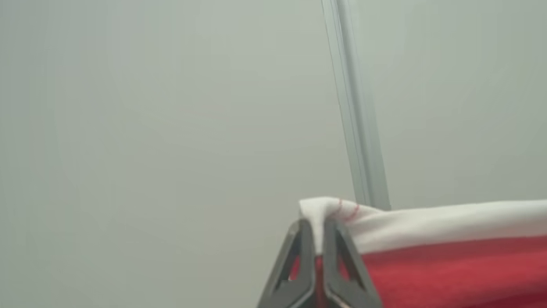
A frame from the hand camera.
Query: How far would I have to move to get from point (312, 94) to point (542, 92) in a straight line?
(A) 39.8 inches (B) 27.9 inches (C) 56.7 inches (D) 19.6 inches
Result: (D) 19.6 inches
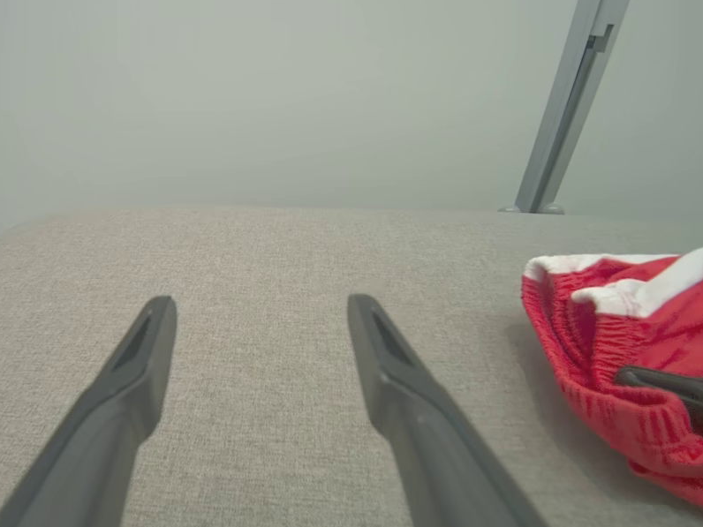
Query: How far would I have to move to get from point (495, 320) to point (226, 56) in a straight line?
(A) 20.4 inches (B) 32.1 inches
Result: (A) 20.4 inches
